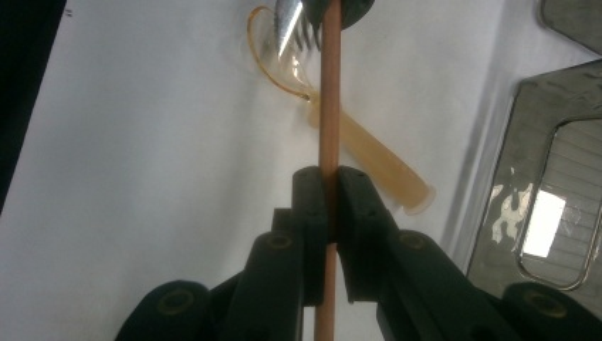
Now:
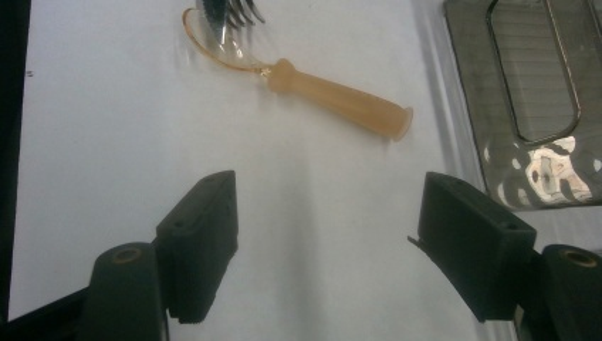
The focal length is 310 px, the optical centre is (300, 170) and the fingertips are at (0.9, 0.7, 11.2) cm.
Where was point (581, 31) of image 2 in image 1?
out of view
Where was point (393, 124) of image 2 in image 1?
[411, 197]
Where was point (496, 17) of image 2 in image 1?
[563, 133]
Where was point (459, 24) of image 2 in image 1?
[524, 112]
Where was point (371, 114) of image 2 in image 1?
[394, 181]
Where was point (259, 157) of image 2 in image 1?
[272, 180]
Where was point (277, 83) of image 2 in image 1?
[317, 119]
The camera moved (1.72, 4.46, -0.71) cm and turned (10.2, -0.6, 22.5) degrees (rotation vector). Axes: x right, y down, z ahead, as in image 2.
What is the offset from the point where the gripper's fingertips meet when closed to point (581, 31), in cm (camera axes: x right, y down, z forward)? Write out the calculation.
Match in image 1: out of view, so can't triangulate
Depth by eye ≈ 13.2 cm
Right of the camera ≈ 12.1 cm
Down from the camera ≈ -6.0 cm
Offset = (right, down, depth) - fingertips = (12.1, -6.0, 13.2) - (0.9, 0.7, 11.2) = (11.2, -6.7, 2.0) cm
Between the fingers? no
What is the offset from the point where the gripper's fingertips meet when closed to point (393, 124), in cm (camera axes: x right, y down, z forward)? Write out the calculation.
Match in image 1: (411, 197)
Lens distortion: small
Without the rotation = (411, 197) rotated by (-10.2, 0.6, -22.5) degrees = (430, 206)
Disparity in y = 206 - 124 = 82 px
Pixels from centre = 206 - 170 = 36 px
Depth = (focal length · move down - pixels from centre · move ahead) / disparity = (310 · 4.46 - 36 · (-0.71)) / 82 = (1382.6 - (-25.56)) / 82 = 1408.16 / 82 = 17.2 cm
Right of the camera = (x - centre x) · depth / focal length = (393 - 300) · 17.2 / 310 = 5.2 cm
Down from the camera = (y - centre y) · depth / focal length = (124 - 170) · 17.2 / 310 = -2.6 cm
Offset = (right, down, depth) - fingertips = (5.2, -2.6, 17.2) - (0.9, 0.7, 11.2) = (4.3, -3.3, 6.0) cm
Between the fingers? no
